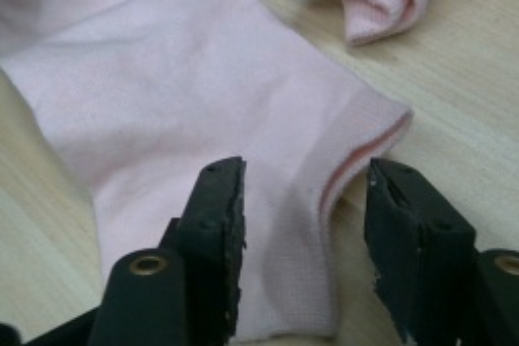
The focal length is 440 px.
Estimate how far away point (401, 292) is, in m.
0.076
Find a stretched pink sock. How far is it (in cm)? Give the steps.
Pixel: (167, 80)
Opposite edges: (98, 225), (269, 12)
Apparent size = √((269 − 98)² + (225 − 12)²) = 273 px
True size ≈ 7.8 cm
Depth = focal length × true size / apparent size = 440 × 7.8 / 273 = 12.6 cm
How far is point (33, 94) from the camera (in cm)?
11.5
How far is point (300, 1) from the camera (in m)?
0.145
